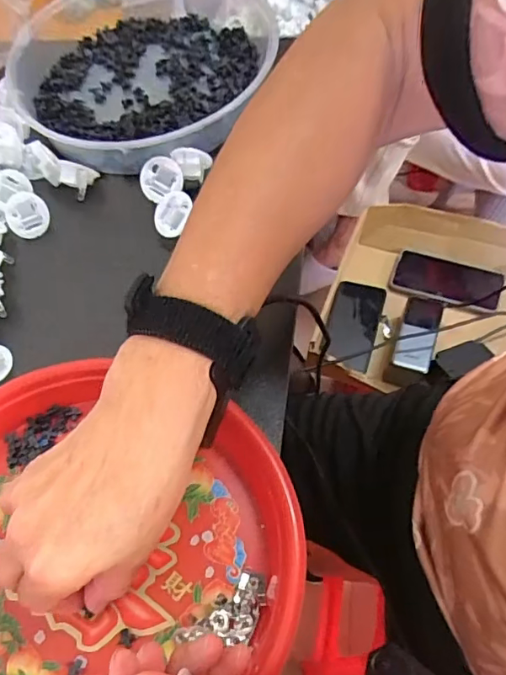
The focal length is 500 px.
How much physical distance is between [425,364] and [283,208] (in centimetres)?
57.2

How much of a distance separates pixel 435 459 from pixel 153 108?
377mm

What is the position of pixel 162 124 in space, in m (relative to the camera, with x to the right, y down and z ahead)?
(-0.082, -0.176, 0.478)

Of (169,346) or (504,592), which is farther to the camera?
(504,592)

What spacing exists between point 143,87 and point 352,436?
0.377 m

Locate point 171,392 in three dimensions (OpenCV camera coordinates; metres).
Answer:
(-0.035, 0.025, 0.212)

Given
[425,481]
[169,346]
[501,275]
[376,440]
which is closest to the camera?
[169,346]

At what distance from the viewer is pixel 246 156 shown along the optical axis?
0.811 feet

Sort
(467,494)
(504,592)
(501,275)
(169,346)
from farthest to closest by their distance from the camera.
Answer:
1. (501,275)
2. (467,494)
3. (504,592)
4. (169,346)

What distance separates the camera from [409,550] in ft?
1.323

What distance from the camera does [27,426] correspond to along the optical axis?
12.59 inches

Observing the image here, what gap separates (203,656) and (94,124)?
0.448 m

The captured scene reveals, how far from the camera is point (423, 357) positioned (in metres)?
0.762

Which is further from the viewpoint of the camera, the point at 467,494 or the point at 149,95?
the point at 149,95

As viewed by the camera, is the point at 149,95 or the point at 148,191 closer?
the point at 148,191

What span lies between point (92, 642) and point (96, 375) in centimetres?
16.3

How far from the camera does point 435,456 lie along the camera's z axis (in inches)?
14.37

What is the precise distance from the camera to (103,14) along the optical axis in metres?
1.042

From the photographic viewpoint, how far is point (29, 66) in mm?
503

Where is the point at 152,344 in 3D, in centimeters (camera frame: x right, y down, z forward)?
(-4.5, 0.5, 22.4)

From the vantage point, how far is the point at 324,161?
0.252m

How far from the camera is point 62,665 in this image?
0.241 metres

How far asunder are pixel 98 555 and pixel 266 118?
0.211m
